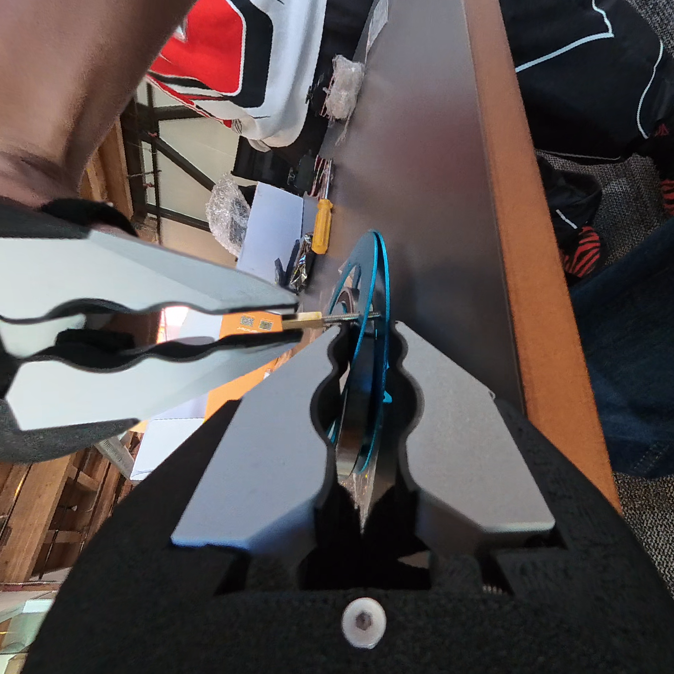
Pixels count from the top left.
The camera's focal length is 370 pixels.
Tell me how far it is between the grey table located at (433, 157) and the small brass standoff located at (302, 320). Tell me briefly.
Somewhere around 4.9 in.
What's nearer the camera in this picture, the yellow-handled screwdriver located at (323, 224) or the small brass standoff located at (302, 320)? Tell me briefly.
The small brass standoff.
Compared with the grey table located at (433, 157), is the thin blue metal disc located at (377, 302) closer to the camera? (Y/N)
Y
Hey, which is nearer the camera, the spot at (116, 535) or the bubble-wrap wad located at (344, 84)? Tell me briefly.
The spot at (116, 535) is the nearer one.
So is the foil bag located at (303, 268) further from the camera than 7.6 in, would you say? (Y/N)
Y
How far is the spot at (435, 72) from me, looking through this camera? Tell me briefly.
Its depth is about 8.9 in.
which one closer to camera, the spot at (543, 493) or the spot at (266, 172)? Tell me briefly.
The spot at (543, 493), by the look of it.
Measure the thin blue metal disc located at (377, 302) to the foil bag located at (303, 268), straight line. Tell me briefly.
Around 12.5 in, point to point.
